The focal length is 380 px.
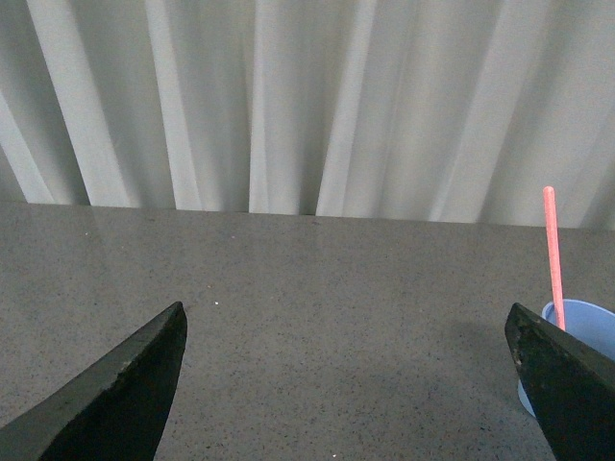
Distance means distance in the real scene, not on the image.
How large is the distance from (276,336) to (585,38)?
0.55m

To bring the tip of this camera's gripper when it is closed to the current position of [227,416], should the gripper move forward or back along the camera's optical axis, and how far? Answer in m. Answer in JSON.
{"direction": "forward", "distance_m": 0.253}

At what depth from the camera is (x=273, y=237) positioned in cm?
61.8

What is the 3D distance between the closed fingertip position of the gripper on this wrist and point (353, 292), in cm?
41.5

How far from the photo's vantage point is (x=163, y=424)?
8.8 cm

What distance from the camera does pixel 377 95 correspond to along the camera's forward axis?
0.56 metres

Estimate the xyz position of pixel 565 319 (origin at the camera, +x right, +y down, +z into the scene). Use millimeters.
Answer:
(243, 78, 357)

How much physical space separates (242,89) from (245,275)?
0.28 meters

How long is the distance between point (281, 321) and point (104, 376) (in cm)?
39.8

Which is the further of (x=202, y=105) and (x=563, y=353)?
(x=202, y=105)

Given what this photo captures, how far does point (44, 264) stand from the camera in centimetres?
54.0

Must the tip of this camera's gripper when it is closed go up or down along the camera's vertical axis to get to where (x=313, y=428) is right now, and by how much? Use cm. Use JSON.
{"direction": "down", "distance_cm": 15.4}

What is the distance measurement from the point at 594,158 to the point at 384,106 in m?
0.35

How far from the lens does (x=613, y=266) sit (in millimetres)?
585

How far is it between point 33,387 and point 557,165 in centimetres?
75.8

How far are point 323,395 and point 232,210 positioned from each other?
1.368ft

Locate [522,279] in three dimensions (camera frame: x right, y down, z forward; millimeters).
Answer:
(308, 63, 546)

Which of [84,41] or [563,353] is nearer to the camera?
[563,353]

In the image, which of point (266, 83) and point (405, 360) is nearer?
point (405, 360)

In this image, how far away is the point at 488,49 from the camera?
510 mm

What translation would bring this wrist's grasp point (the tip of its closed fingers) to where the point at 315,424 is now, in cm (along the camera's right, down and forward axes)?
(-0.1, 15.2, 25.0)

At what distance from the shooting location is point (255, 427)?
34.6 centimetres

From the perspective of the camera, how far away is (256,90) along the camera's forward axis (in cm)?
53.9

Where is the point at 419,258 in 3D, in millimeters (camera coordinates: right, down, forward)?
(170, 34, 580)

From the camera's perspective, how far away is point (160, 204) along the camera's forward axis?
71.3cm

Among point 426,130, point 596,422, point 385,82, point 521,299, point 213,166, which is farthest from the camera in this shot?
point 213,166

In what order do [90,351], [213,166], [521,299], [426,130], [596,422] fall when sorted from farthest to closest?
1. [213,166]
2. [426,130]
3. [521,299]
4. [90,351]
5. [596,422]
